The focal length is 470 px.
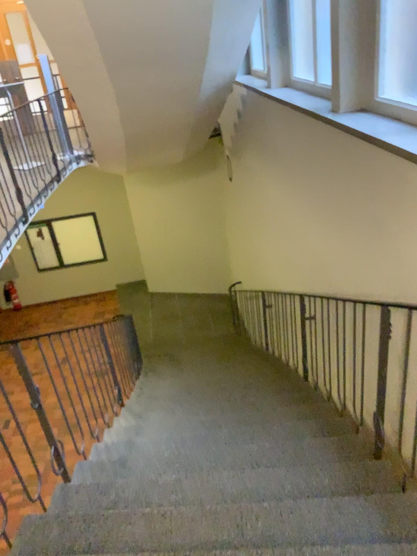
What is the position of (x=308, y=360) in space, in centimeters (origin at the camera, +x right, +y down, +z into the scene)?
(86, 75, 394)

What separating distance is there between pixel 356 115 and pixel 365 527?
2.22m

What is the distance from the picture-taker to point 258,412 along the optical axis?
333 cm

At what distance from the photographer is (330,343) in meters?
3.28

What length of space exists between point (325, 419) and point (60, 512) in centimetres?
178

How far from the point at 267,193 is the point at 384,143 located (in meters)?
2.35

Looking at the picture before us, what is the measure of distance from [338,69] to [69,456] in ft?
8.94

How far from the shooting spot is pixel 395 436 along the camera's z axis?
2.40m

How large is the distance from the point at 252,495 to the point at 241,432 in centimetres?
90

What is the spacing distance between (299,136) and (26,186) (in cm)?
277

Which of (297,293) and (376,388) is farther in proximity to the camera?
(297,293)

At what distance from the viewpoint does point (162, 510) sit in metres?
1.92

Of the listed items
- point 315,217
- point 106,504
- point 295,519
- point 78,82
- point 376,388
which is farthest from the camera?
point 78,82

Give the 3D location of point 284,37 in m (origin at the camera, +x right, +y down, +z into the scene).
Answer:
(0.70, -2.13, 4.22)

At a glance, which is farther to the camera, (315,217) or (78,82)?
(78,82)

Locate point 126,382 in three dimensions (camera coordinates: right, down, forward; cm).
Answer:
(-73, 99, 419)

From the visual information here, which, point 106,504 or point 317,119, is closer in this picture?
point 106,504

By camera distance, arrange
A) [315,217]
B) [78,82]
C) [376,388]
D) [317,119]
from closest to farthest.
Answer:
[376,388] → [317,119] → [315,217] → [78,82]

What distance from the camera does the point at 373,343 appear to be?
8.54ft

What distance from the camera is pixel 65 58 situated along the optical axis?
3.46 metres

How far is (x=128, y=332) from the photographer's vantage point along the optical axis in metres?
4.89

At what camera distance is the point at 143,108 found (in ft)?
14.0

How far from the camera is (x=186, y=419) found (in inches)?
131
